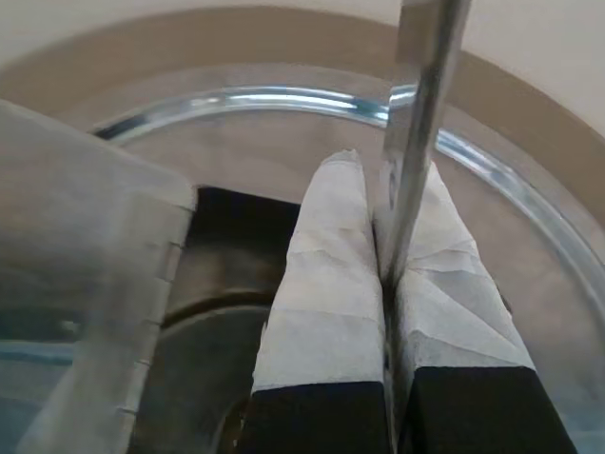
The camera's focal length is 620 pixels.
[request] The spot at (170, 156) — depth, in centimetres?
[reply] 21.6
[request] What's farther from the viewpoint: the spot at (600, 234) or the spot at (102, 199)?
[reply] spot at (600, 234)
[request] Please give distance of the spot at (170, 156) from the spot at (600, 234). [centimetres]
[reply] 15.8
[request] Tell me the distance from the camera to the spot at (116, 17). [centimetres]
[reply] 24.3
